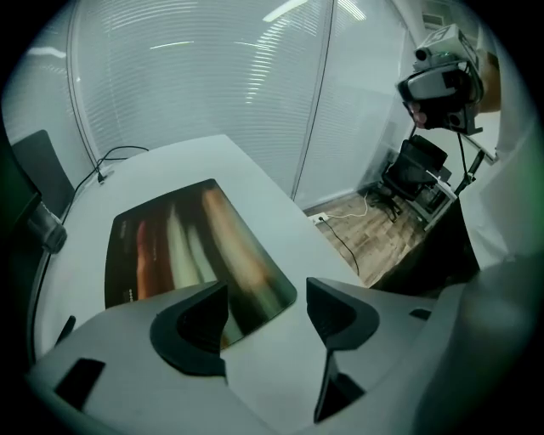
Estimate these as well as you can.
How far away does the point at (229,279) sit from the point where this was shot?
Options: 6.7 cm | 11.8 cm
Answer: 11.8 cm
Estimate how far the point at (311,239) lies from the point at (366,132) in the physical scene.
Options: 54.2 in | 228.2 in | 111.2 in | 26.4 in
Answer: 54.2 in
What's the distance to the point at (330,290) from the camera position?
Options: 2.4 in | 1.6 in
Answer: 2.4 in
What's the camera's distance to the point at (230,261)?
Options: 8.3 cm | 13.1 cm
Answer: 13.1 cm
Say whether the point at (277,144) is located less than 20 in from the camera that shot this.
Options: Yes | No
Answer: No
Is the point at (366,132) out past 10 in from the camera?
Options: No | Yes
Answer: Yes
